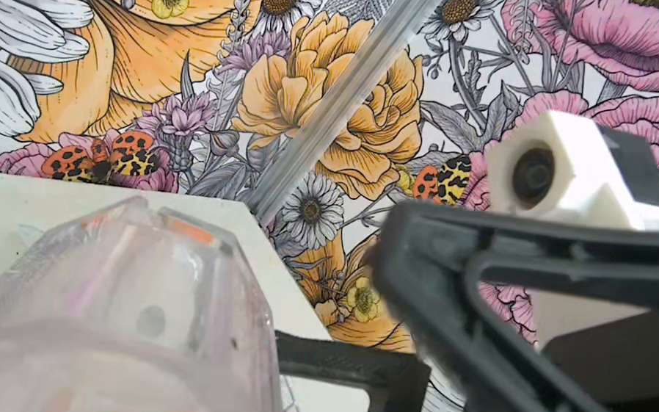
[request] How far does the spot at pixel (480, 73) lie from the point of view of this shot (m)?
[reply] 0.710 m
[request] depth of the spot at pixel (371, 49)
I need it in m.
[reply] 0.774 m
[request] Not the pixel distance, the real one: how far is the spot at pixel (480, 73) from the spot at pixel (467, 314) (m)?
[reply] 0.687 m
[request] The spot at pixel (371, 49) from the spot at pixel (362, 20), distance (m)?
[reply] 0.048 m
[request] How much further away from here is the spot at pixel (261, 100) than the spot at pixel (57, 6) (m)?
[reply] 0.265 m
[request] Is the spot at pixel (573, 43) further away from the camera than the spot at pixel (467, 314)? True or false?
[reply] true
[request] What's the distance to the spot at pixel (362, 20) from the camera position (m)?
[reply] 0.739 m
